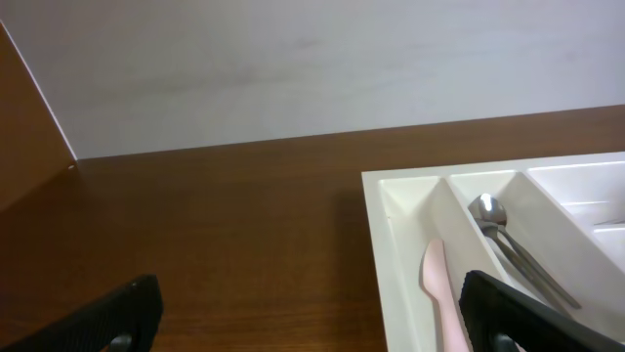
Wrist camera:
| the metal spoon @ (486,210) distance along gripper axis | 9.0 inches |
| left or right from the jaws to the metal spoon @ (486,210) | right |
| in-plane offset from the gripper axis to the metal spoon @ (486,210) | right: 7.6 inches, then down: 4.6 inches |
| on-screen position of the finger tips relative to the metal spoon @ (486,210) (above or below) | below |
